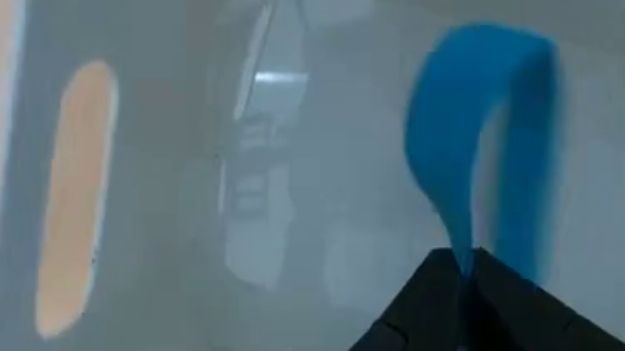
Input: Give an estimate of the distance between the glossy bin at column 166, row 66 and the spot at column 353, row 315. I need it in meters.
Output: around 0.101 metres
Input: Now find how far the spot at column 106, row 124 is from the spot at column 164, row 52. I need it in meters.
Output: around 0.030 metres
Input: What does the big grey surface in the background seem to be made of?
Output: It looks like smooth, shiny plastic.
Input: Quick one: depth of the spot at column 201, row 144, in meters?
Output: around 0.180 metres
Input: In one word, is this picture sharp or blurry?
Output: Blurry
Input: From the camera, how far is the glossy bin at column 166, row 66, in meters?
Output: around 0.178 metres
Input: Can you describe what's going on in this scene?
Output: A curled blue strip rises from the black gripper at the bottom right. Behind it is a smooth grey surface with pale reflections, and a long, rounded peach-coloured shape sits on the left.
